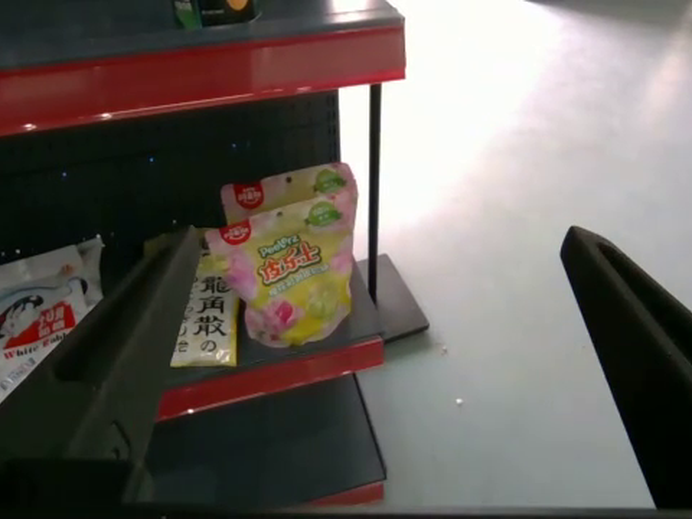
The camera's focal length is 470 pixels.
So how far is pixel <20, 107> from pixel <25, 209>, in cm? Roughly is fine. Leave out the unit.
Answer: 48
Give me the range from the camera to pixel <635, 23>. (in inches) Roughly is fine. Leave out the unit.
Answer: 105
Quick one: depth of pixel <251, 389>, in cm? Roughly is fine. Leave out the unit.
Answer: 65
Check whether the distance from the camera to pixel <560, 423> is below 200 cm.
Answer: Yes
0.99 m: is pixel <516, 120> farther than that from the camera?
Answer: Yes
